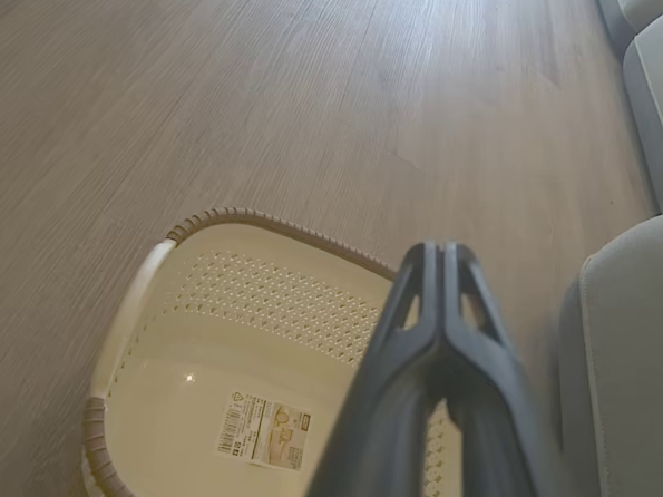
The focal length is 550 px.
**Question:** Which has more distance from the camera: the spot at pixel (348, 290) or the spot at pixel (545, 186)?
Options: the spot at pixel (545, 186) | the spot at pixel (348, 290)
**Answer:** the spot at pixel (545, 186)

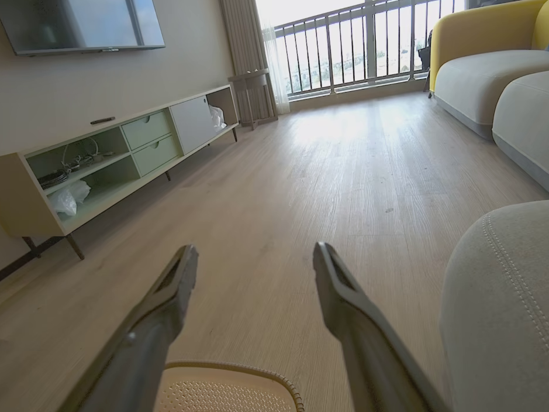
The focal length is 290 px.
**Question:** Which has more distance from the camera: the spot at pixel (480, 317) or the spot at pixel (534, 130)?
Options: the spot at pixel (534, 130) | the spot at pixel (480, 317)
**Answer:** the spot at pixel (534, 130)

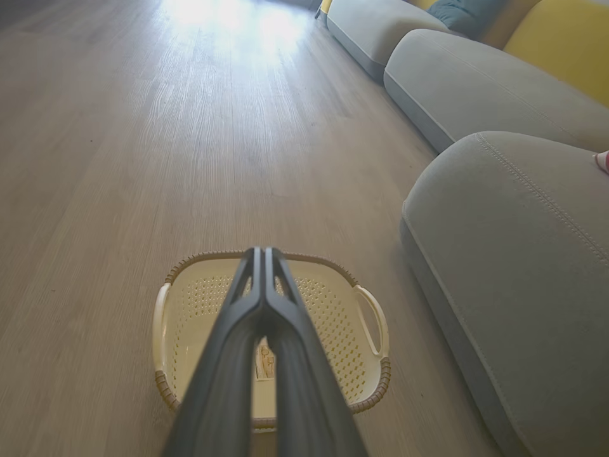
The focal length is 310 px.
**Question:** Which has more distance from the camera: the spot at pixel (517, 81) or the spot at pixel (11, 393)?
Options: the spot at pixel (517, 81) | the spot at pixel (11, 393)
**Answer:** the spot at pixel (517, 81)

